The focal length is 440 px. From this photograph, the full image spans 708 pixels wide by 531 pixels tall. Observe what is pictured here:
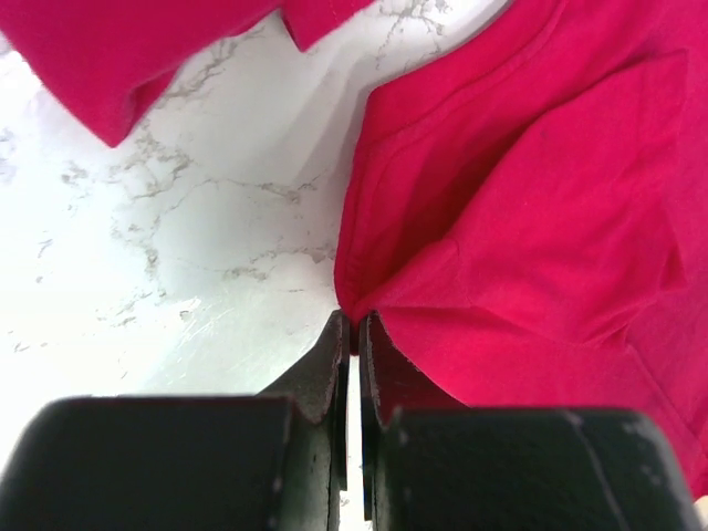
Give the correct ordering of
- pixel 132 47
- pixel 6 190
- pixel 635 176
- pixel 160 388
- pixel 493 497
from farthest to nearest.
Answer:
pixel 635 176 → pixel 160 388 → pixel 6 190 → pixel 132 47 → pixel 493 497

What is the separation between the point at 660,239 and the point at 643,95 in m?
0.09

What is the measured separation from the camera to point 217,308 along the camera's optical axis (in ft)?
0.54

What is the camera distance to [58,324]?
0.14 m

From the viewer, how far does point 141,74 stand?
0.10 metres

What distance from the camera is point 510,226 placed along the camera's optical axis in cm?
20.8

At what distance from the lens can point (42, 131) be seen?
122 mm

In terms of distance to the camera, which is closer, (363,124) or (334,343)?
(334,343)

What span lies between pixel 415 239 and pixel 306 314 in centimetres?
5.6

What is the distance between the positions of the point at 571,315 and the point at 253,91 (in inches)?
8.14

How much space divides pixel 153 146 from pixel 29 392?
0.09 meters

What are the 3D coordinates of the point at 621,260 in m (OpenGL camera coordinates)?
(0.157, 0.004, -0.258)

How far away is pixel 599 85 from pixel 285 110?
157mm

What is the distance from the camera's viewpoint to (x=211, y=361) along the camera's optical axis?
17.2 cm

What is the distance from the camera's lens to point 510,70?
7.33 inches

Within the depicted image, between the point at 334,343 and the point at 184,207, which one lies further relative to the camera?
the point at 184,207

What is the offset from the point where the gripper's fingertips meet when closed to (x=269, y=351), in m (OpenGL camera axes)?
(-0.037, -0.017, -0.033)

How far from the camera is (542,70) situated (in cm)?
19.4

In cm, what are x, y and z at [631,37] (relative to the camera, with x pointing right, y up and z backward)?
(13.1, 11.2, -20.8)

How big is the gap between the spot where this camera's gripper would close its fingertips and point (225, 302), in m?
0.05

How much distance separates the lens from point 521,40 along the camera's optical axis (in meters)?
0.18

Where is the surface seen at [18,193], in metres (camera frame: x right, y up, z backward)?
(-0.099, 0.022, -0.125)

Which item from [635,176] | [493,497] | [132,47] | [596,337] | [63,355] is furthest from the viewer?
[596,337]

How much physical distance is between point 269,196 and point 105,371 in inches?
3.38

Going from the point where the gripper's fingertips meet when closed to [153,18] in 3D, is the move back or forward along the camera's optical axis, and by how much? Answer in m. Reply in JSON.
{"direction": "back", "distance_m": 0.053}

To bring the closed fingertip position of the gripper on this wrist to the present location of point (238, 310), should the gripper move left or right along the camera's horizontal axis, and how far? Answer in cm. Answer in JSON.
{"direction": "left", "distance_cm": 4.6}
